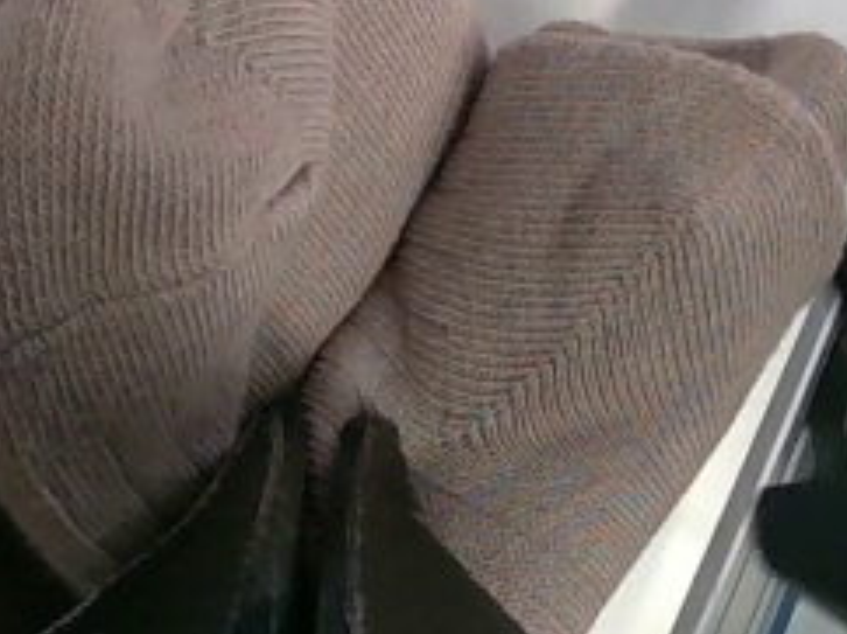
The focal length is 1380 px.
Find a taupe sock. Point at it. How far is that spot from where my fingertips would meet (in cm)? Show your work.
Where the fingertips would meet: pixel (325, 442), depth ≈ 14.9 cm
Taupe sock: pixel (631, 218), depth ≈ 13.9 cm
Forward = object depth - fingertip depth = 13.9 - 14.9 = -1.0 cm
Right of the fingertips ≈ 3.1 cm
Down from the fingertips ≈ -2.4 cm
Straight-line distance = √(forward² + right² + down²) = √((-1.0)² + 3.1² + (-2.4)²) = 4.0 cm
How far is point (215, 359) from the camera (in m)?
0.117
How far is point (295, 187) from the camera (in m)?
0.122
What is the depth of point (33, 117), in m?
0.097
